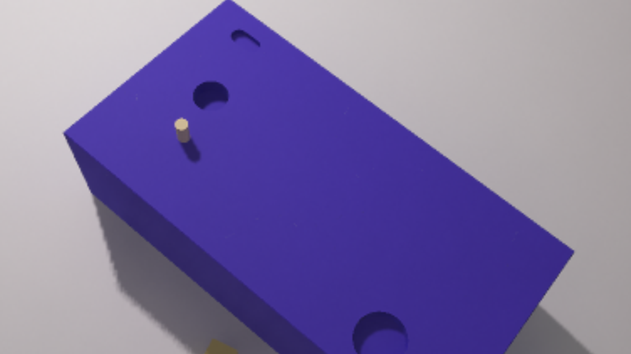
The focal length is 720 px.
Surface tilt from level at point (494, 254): 0°
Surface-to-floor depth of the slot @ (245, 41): 0.003 m
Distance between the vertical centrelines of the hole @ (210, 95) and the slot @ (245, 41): 0.038 m
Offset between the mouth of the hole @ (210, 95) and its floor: 0.009 m
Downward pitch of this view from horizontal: 63°
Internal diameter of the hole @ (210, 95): 0.018 m
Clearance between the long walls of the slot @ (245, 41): 0.009 m
